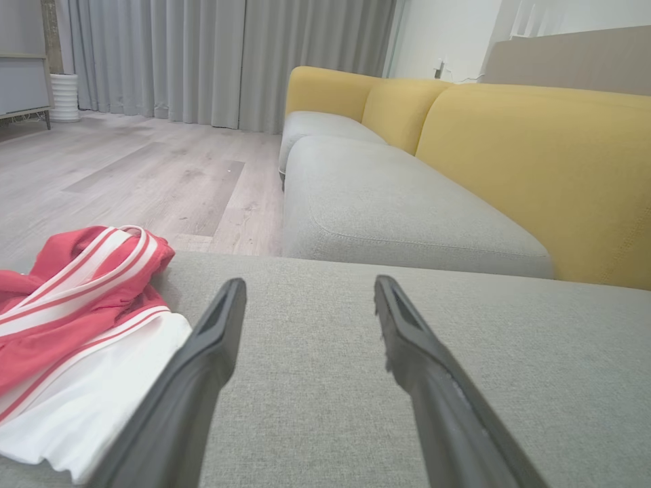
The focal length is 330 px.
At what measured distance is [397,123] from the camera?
74.94 inches

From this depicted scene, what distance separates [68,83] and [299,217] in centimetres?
296.0

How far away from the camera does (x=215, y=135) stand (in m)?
3.04

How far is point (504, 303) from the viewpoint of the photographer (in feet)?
1.35

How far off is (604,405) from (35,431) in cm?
41.7

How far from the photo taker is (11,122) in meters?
2.39

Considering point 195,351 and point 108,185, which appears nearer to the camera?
point 195,351

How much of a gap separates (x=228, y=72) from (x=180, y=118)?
0.70 metres

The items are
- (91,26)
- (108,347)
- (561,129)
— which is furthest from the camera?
(91,26)

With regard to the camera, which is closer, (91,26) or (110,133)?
(110,133)

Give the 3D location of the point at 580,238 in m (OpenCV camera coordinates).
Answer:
(0.550, -0.012, 0.732)

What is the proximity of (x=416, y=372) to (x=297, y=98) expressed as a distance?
2.96 m

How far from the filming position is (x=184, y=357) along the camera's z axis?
0.241ft

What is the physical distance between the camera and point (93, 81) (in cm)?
318.8

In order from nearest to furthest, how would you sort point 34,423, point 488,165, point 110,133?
point 34,423
point 488,165
point 110,133

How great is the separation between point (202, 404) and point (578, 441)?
29.6 cm

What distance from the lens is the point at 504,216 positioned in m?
0.89

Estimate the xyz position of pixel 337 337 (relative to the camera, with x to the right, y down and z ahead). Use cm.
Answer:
(1.1, 8.5, 30.1)

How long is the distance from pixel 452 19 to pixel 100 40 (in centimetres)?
314.0

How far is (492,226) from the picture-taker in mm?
768

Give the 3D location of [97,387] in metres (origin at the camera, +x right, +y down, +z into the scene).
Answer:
(-0.149, 0.094, 0.202)

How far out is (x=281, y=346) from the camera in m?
0.28

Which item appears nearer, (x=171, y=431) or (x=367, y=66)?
(x=171, y=431)
